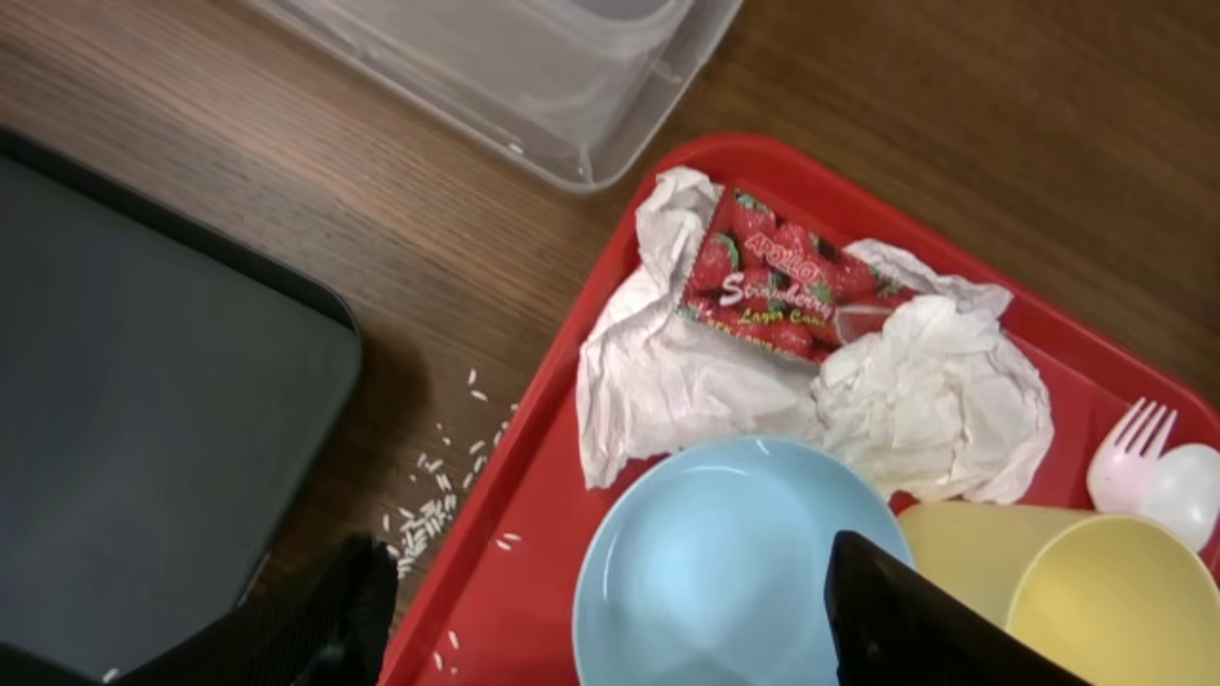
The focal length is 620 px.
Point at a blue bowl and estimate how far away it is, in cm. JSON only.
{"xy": [700, 603], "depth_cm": 24.4}
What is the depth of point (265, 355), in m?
0.230
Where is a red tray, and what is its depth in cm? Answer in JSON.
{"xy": [498, 591], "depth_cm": 23.7}
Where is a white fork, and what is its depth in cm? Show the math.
Location: (1125, 458)
Endpoints: (1100, 445), (1155, 467)
Apparent size = √((1155 − 1100)² + (467 − 445)²) = 59 px
True size ≈ 2.4 cm
Distance = focal length × true size / apparent size = 620 × 2.4 / 59 = 25.2 cm
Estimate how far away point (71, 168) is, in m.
0.210
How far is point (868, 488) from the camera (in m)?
0.210
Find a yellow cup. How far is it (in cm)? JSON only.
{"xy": [1081, 580], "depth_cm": 22.3}
